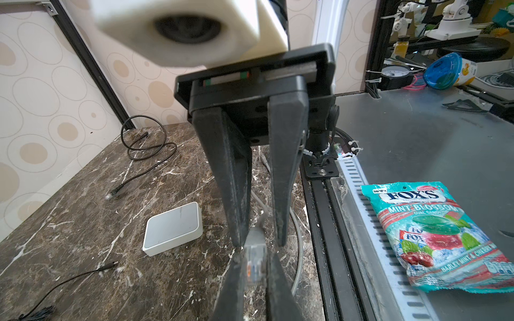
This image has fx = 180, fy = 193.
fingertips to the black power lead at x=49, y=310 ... 416 mm
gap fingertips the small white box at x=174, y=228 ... 298 mm
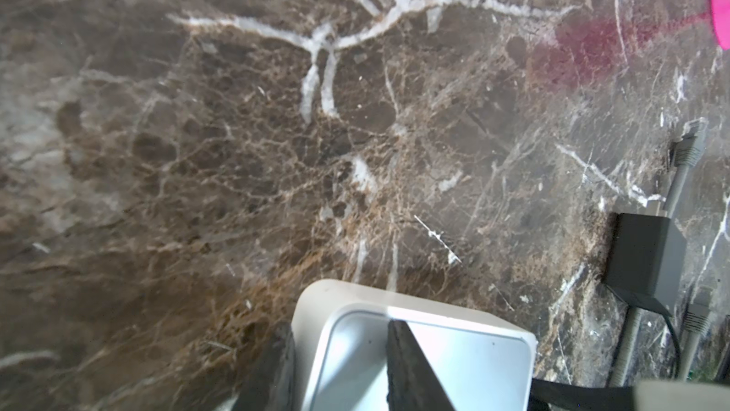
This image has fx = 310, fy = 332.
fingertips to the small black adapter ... 211 mm
